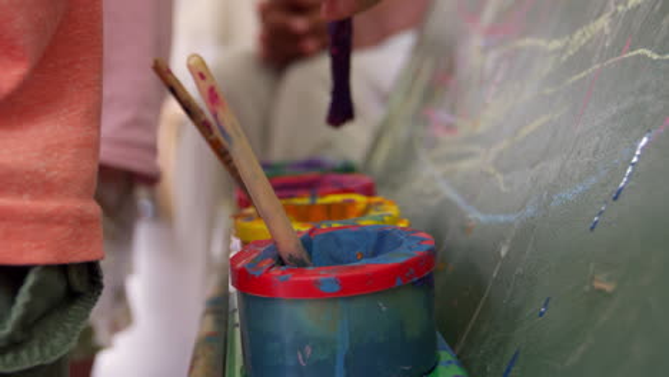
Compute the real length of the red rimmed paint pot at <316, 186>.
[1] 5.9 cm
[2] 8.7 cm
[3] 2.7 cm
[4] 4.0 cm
2
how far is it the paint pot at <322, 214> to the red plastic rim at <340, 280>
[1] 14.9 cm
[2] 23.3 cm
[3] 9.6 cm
1
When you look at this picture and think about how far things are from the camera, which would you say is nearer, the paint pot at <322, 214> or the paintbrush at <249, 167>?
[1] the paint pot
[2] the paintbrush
2
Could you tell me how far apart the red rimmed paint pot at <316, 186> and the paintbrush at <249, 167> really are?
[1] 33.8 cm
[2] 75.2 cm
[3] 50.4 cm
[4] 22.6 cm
4
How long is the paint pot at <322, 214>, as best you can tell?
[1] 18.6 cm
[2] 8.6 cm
2
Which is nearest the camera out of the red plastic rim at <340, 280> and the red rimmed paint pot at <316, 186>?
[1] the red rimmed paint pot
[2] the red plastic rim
2
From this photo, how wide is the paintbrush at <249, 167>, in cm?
0.8 cm.
